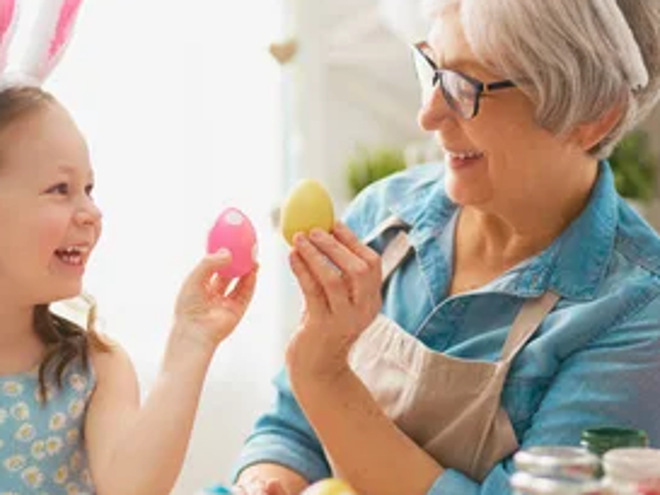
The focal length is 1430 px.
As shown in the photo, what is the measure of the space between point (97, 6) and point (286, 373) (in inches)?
51.5

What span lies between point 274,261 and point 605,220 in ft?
4.26

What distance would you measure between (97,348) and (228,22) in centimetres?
141

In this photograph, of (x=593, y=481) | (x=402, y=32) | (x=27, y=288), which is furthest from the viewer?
(x=402, y=32)

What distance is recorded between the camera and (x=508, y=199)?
1.72m

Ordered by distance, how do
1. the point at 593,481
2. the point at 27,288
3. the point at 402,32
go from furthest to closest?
the point at 402,32
the point at 27,288
the point at 593,481

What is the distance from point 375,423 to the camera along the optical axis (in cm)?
162

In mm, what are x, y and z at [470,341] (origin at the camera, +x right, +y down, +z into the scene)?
(170, 114, 1725)

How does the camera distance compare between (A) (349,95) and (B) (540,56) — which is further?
(A) (349,95)

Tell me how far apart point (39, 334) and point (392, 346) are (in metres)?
0.43

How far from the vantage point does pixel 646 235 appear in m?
1.73

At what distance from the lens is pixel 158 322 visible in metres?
2.92

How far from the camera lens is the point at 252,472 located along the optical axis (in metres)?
1.73

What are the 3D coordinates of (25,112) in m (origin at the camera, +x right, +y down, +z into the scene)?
(-0.34, -0.15, 1.57)

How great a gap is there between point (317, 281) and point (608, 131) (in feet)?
1.40

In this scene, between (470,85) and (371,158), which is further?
(371,158)

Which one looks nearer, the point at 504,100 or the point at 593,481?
the point at 593,481

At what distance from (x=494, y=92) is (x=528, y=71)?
0.05 meters

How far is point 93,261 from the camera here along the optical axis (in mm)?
2906

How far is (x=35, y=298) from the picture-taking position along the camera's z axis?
156 centimetres

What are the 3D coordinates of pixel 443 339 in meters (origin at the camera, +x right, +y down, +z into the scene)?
(0.14, 0.11, 1.75)

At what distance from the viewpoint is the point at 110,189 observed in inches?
114

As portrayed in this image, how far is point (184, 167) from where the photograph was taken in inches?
114
